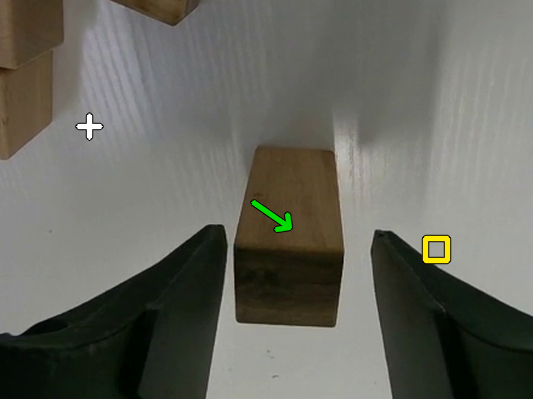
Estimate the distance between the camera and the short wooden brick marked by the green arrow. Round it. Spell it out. Thirteen centimetres.
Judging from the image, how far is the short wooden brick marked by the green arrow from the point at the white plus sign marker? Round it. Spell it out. Nine centimetres.
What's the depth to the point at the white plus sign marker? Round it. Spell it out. Eighteen centimetres.
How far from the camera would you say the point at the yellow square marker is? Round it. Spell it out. Nineteen centimetres.
